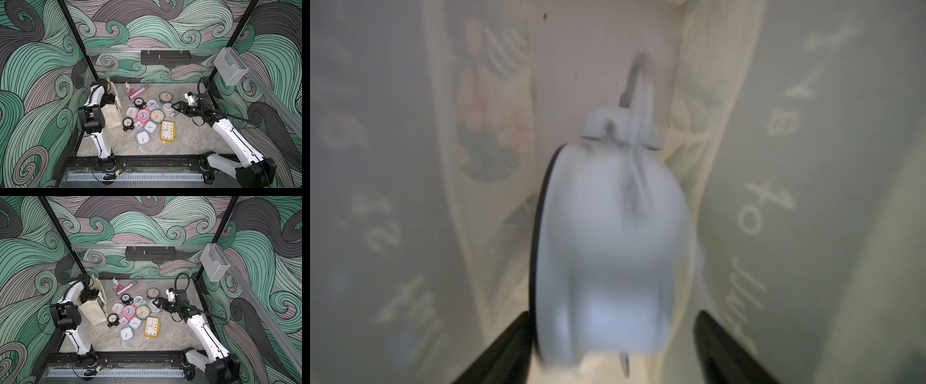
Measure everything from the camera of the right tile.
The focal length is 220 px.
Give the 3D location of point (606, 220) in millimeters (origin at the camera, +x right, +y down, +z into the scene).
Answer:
(-3, 9, 87)

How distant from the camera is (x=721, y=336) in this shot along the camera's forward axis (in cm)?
7.6

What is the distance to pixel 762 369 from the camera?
0.063m

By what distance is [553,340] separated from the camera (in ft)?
0.277

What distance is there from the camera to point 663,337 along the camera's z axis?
0.288ft

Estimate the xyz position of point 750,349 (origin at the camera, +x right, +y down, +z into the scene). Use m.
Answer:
(0.070, 0.074, 0.110)

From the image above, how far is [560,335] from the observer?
0.085 m

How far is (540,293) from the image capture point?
8.4 centimetres

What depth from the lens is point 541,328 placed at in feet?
0.278

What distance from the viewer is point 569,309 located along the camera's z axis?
0.085 metres

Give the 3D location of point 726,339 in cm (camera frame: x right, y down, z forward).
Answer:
(3.9, 4.7, 7.5)

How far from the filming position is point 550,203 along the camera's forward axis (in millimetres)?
90
